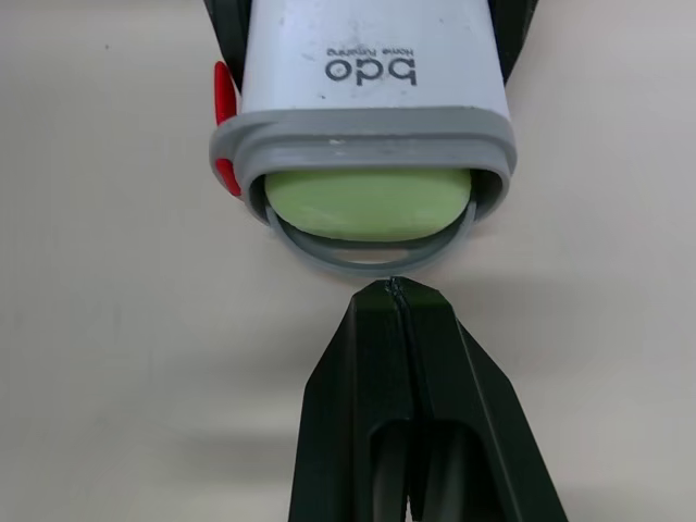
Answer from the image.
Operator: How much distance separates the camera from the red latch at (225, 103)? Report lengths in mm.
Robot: About 110mm
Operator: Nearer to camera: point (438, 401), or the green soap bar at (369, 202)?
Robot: Point (438, 401)
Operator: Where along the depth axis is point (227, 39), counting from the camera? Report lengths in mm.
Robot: About 112mm
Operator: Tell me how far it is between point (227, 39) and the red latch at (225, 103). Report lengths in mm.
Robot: About 18mm
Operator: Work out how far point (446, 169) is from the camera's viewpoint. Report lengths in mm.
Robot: About 93mm
